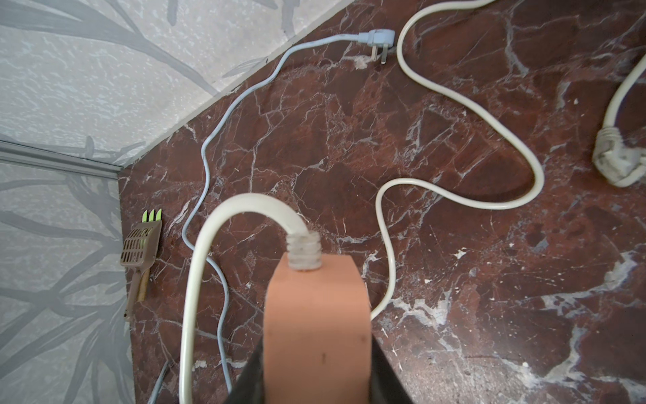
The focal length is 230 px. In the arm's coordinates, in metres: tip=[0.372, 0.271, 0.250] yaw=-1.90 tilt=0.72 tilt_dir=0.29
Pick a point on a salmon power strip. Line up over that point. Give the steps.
Salmon power strip: pixel (315, 307)
Spot straight below the gripper: (317, 332)
Offset right in the image ≈ 0.011 m
Offset up in the image ≈ 0.017 m
Image right, in the arm's axes = (cos(yaw), sin(yaw)) = (cos(-1.90), sin(-1.90)) = (-0.323, -0.946)
Image up, in the arm's axes = (-sin(yaw), cos(yaw)) = (0.946, -0.323)
Move = offset right · image right + offset up · image up = 0.011 · (-0.323, -0.946) + 0.017 · (0.946, -0.323) = (0.013, -0.016) m
Goal = tip + move = (0.372, 0.271) + (0.013, -0.016) = (0.385, 0.255) m
Length of the move = √(0.013² + (-0.016)²) = 0.021 m
Lined up before the move (within 0.02 m)? 0.021 ≥ 0.02, so no
